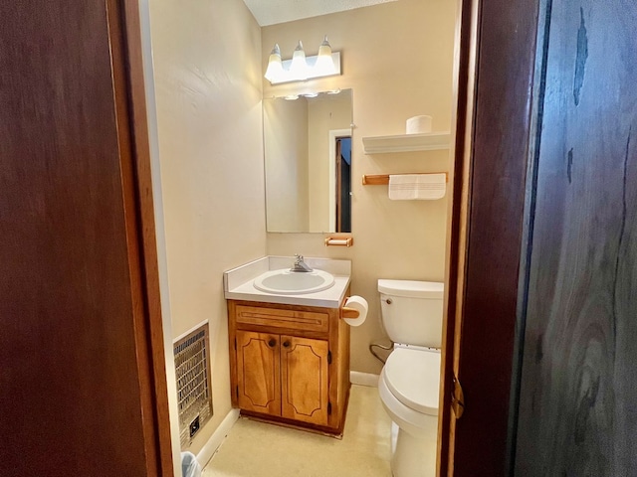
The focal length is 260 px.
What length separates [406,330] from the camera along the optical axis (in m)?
1.65

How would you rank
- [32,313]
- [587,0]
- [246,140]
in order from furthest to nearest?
[246,140], [32,313], [587,0]

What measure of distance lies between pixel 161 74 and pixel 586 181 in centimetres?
137

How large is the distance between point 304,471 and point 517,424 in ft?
4.33

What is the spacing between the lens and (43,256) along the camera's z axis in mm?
434

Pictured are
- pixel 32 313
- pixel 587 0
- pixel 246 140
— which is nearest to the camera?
pixel 587 0

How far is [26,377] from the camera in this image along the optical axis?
0.44 metres

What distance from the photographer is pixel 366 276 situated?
190cm

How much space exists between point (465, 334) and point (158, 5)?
1.54 meters

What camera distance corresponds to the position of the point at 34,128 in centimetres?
41

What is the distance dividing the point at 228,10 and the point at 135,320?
5.76 feet

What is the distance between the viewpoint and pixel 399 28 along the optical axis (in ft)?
5.47

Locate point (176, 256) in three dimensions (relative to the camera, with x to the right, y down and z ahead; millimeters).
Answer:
(-629, 82, 1166)

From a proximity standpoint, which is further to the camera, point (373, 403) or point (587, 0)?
point (373, 403)

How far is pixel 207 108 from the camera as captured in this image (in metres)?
1.34

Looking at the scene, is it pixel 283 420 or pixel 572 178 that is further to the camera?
pixel 283 420

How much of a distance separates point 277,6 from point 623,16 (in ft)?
6.25

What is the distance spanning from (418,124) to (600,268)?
4.75ft

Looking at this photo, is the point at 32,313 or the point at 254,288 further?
the point at 254,288

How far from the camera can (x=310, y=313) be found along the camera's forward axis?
146 centimetres

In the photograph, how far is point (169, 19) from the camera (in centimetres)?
110

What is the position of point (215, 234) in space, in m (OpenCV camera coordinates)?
(-0.56, -0.02, 1.42)

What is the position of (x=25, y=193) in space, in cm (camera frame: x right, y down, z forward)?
(-47, -7, 42)
